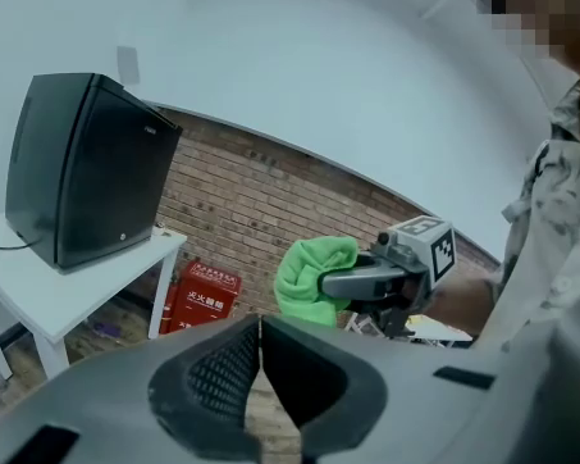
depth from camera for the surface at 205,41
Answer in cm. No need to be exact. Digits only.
78
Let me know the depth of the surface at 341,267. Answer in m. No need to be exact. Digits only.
0.22
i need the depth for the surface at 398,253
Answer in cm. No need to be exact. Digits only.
23
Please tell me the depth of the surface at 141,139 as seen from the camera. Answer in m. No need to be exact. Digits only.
0.43
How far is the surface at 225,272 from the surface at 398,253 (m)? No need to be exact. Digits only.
1.20
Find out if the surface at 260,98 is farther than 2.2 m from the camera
No.
